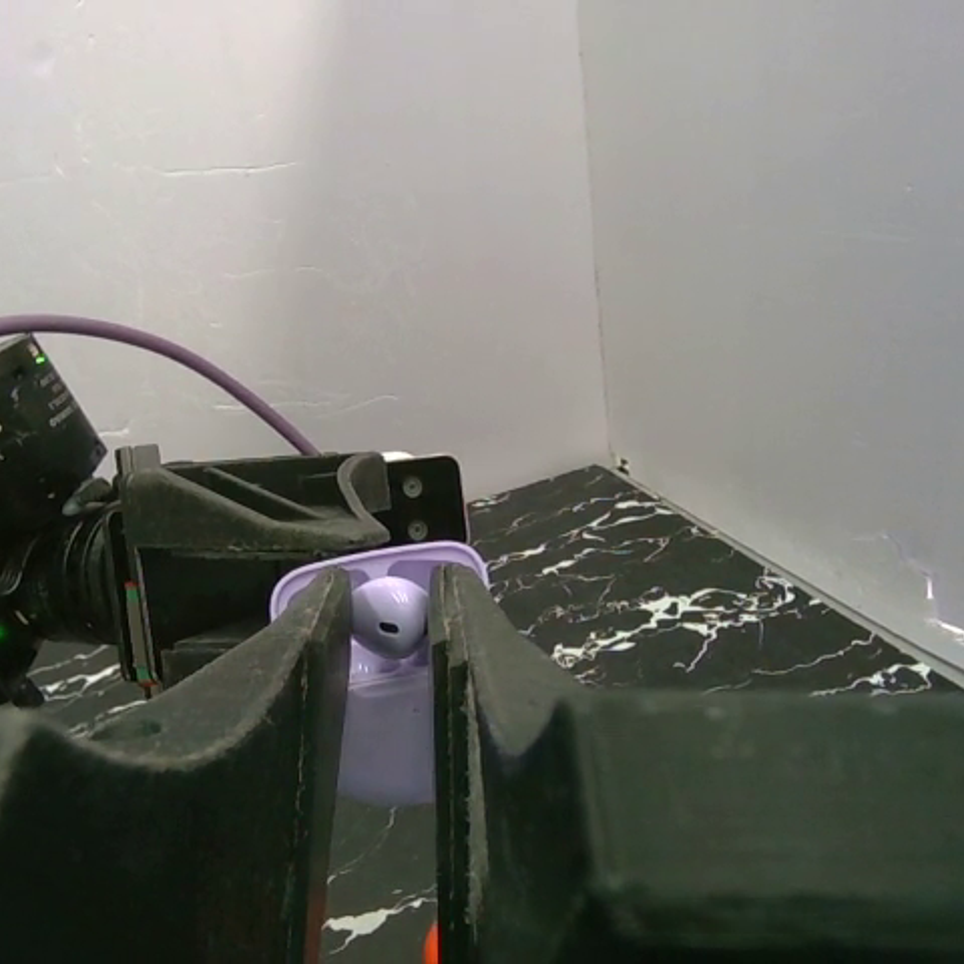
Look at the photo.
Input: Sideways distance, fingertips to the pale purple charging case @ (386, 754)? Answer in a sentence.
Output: Compared with the fingertips, the pale purple charging case sits off to the side by 0.2 centimetres to the left.
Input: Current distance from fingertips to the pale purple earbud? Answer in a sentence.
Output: The separation between the fingertips and the pale purple earbud measures 0.5 centimetres.
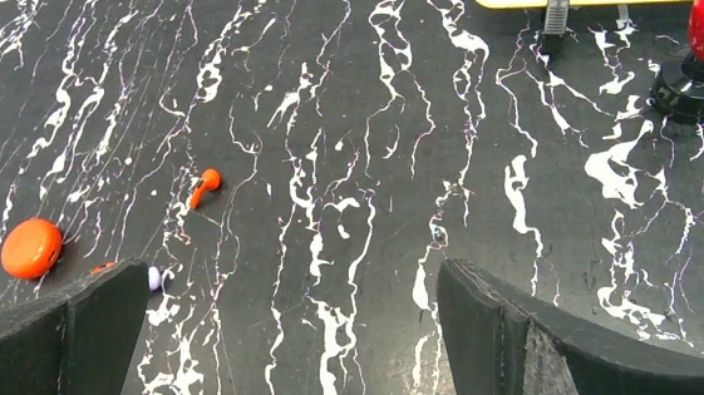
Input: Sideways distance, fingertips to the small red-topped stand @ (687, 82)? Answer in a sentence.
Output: Compared with the fingertips, the small red-topped stand @ (687, 82) sits off to the side by 21.5 centimetres to the right.
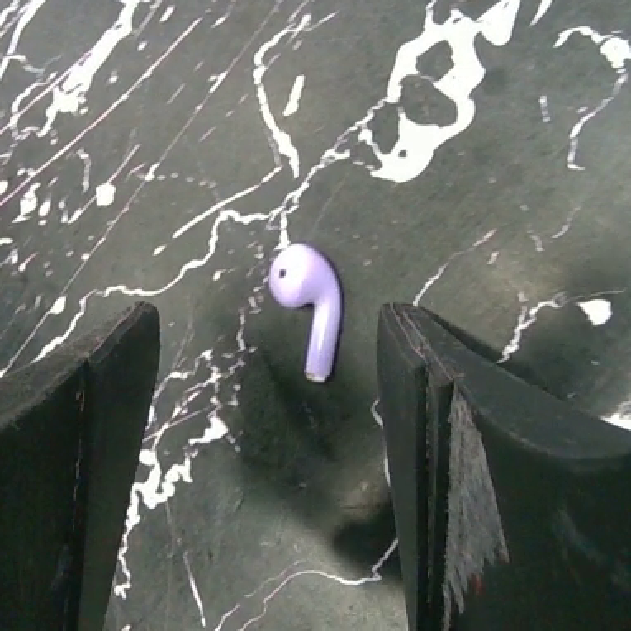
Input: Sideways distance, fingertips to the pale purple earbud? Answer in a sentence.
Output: Compared with the fingertips, the pale purple earbud sits off to the side by 0.9 centimetres to the right.
